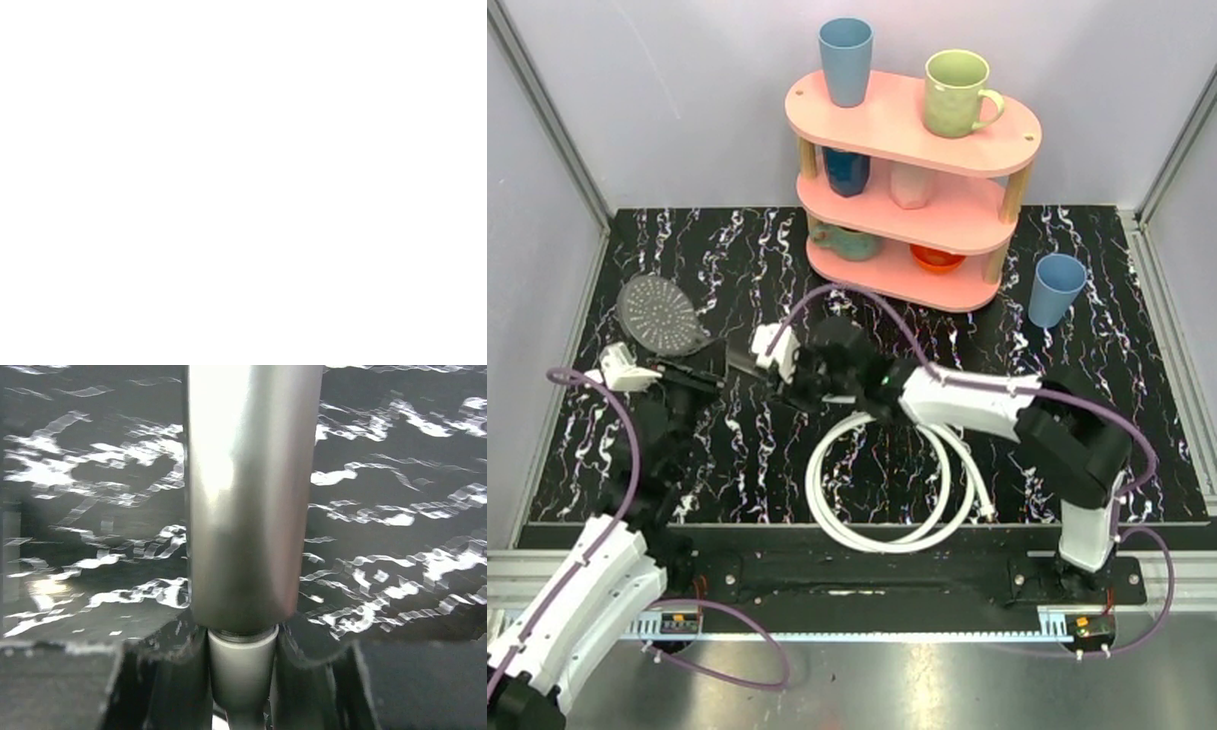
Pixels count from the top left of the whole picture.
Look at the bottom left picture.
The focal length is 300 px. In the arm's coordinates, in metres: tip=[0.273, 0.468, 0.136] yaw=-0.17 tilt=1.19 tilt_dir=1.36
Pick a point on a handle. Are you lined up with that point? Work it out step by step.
Handle: at (251, 494)
Spot straight below the gripper: (242, 589)
Offset right in the image: about -0.006 m (as if seen from straight overhead; perspective puts the point's pixel right of the landing spot)
Offset up in the image: about 0.005 m
Image right, in the arm's axes = (cos(yaw), sin(yaw)) = (cos(-0.17), sin(-0.17)) = (0.986, -0.169)
Image up, in the arm's axes = (-sin(yaw), cos(yaw)) = (0.169, 0.986)
Move = offset right * image right + offset up * image up = -0.006 * (0.986, -0.169) + 0.005 * (0.169, 0.986) = (-0.005, 0.006) m
New position = tip + move = (0.273, 0.468) + (-0.005, 0.006) = (0.268, 0.474) m
Length of the move = sqrt((-0.005)^2 + 0.006^2) = 0.008 m
Lined up (within 0.02 m)? 0.008 < 0.02, so yes
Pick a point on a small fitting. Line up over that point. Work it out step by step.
Small fitting: at (242, 657)
Spot straight below the gripper: (242, 589)
Offset right in the image: about -0.005 m
Offset up in the image: about -0.031 m
Image right, in the arm's axes = (cos(yaw), sin(yaw)) = (cos(-0.17), sin(-0.17)) = (0.986, -0.169)
Image up, in the arm's axes = (-sin(yaw), cos(yaw)) = (0.169, 0.986)
Move = offset right * image right + offset up * image up = -0.005 * (0.986, -0.169) + (-0.031) * (0.169, 0.986) = (-0.010, -0.030) m
New position = tip + move = (0.273, 0.468) + (-0.010, -0.030) = (0.263, 0.438) m
Length of the move = sqrt((-0.010)^2 + (-0.030)^2) = 0.032 m
Lined up already (within 0.02 m)? 0.032 >= 0.02, so no
